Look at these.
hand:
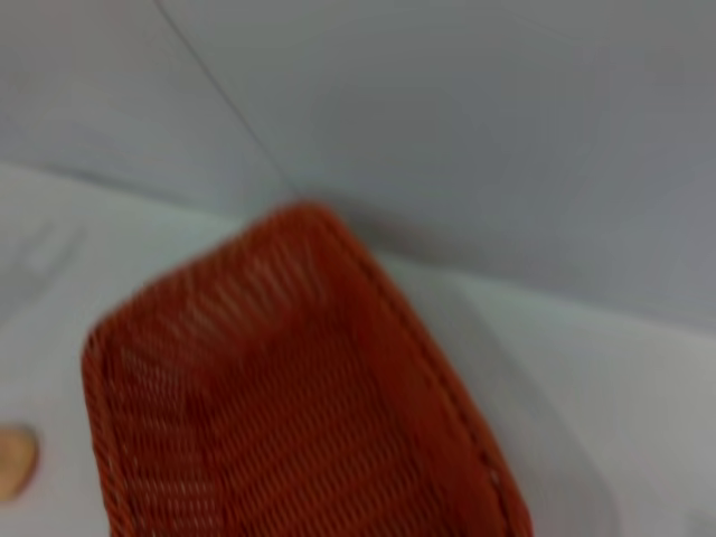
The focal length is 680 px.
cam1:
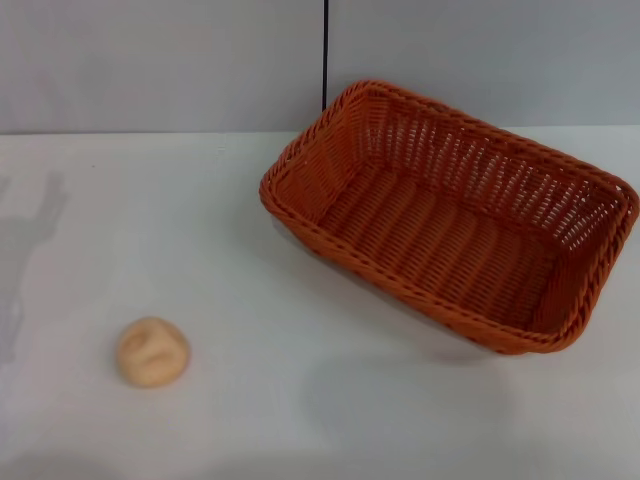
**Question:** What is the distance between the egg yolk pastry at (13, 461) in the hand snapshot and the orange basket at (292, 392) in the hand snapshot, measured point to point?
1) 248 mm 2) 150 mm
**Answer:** 1

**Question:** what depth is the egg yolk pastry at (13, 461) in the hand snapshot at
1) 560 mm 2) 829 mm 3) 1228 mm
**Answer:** 1

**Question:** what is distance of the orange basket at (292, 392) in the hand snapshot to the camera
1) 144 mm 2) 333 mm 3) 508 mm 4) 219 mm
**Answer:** 3

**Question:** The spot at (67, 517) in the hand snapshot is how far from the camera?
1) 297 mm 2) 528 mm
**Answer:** 2

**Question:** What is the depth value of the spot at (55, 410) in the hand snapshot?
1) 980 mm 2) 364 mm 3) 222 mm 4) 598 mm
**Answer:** 4

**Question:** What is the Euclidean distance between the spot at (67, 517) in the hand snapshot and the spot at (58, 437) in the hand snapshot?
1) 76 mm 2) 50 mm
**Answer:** 1

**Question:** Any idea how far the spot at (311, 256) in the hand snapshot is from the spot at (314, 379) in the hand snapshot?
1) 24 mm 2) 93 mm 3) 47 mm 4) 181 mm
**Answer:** 2

